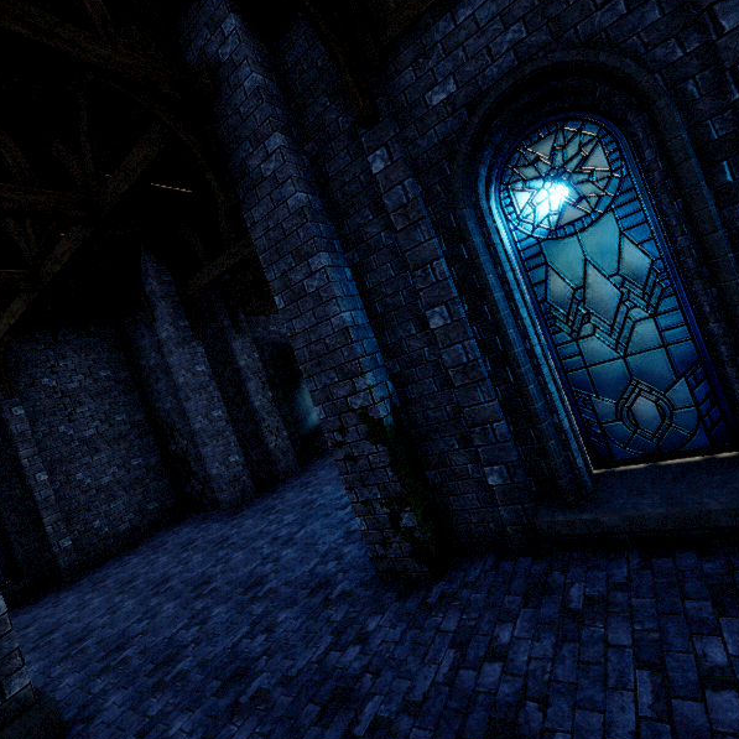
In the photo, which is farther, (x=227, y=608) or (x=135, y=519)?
(x=135, y=519)

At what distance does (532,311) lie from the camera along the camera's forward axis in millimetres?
4415

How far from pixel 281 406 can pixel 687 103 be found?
13548 millimetres

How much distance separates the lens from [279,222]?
4923mm

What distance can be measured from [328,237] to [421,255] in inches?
48.9

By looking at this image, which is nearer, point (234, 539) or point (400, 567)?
point (400, 567)

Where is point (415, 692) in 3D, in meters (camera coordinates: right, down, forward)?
(0.38, 2.69, 3.39)

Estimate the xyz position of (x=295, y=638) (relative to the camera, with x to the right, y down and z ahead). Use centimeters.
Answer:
(-87, 313, 473)

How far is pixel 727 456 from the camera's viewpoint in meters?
3.80

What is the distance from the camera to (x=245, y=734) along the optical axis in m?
3.62

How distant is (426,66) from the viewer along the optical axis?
162 inches

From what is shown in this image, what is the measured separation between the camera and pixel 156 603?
7.24m

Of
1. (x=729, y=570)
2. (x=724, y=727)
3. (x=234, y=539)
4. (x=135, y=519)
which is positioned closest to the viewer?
(x=724, y=727)

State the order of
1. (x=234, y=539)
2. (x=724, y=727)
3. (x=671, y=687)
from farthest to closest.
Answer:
(x=234, y=539)
(x=671, y=687)
(x=724, y=727)

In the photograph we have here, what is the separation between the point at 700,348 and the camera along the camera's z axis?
3.77 m

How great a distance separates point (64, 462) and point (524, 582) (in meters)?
12.9

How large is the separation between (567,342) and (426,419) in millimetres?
1841

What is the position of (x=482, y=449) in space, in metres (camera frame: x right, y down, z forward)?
(1.31, 0.92, 4.62)

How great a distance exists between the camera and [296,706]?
3719mm

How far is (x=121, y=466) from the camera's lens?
12.8 m

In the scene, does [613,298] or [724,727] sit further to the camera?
[613,298]

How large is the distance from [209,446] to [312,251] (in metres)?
9.19

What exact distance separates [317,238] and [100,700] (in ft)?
20.4
